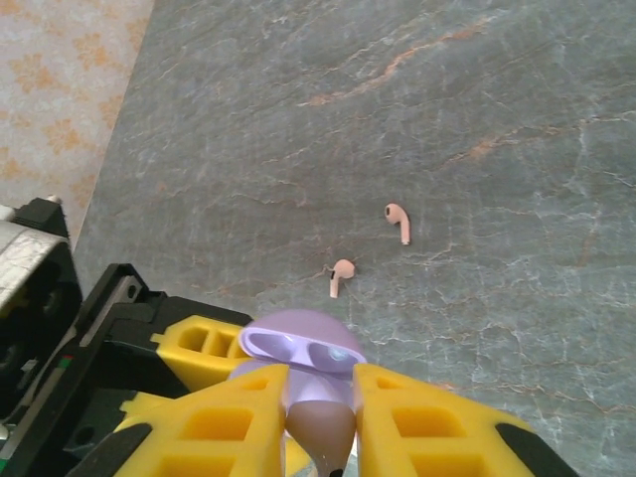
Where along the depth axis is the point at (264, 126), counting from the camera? about 16.0 inches
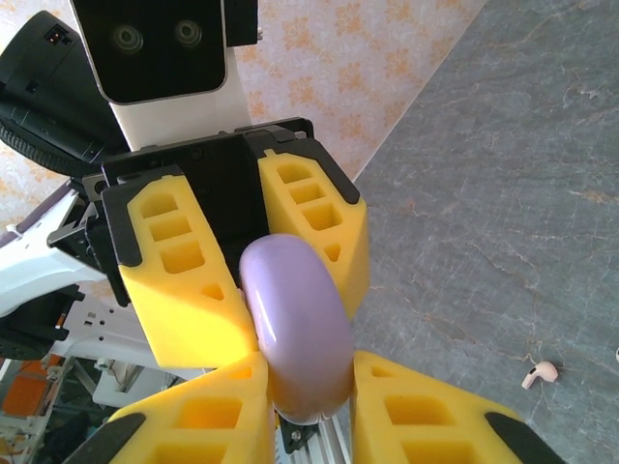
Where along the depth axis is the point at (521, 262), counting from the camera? about 15.1 inches
